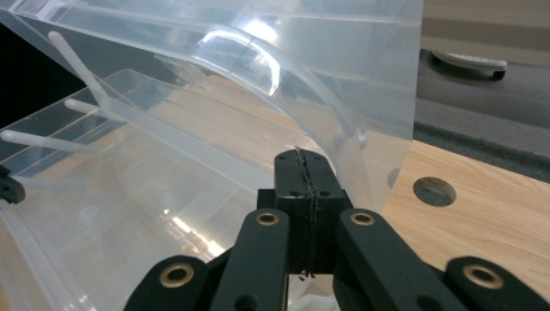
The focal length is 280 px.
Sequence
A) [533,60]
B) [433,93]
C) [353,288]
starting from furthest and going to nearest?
[433,93] → [533,60] → [353,288]

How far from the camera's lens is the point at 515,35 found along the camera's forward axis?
3.327ft

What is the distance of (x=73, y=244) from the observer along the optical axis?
0.357 m

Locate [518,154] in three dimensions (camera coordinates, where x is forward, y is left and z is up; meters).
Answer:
(1.148, -1.000, 0.002)

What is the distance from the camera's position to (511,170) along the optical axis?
109.7cm

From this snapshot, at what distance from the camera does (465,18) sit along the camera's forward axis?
108.4 cm

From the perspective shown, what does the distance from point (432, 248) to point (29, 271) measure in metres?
0.480

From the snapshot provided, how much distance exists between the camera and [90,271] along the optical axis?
1.060 ft

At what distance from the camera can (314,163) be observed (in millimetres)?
114

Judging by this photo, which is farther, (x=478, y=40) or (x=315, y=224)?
(x=478, y=40)

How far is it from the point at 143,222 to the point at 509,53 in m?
1.345

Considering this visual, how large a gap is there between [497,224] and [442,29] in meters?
1.116

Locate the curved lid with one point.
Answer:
(273, 58)

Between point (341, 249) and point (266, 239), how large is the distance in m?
0.020

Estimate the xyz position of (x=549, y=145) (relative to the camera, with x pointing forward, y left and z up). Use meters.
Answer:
(1.157, -1.134, 0.039)

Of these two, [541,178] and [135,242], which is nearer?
[135,242]

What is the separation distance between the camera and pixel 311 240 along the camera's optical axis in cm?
8.2

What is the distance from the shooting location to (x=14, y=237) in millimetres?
391
